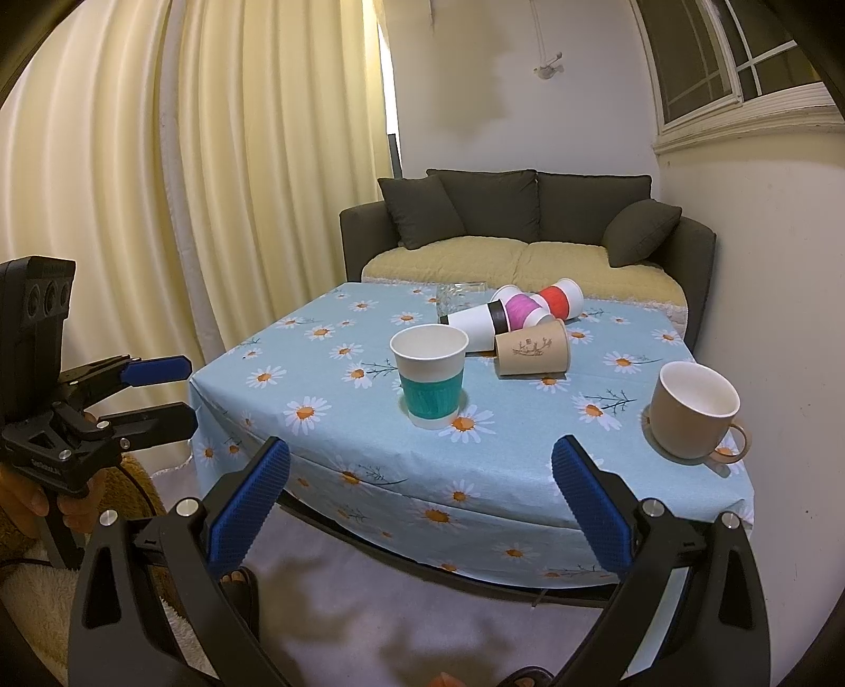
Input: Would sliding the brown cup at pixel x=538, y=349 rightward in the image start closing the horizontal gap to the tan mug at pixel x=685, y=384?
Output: yes
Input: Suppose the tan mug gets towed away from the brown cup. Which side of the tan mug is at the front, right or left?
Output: right
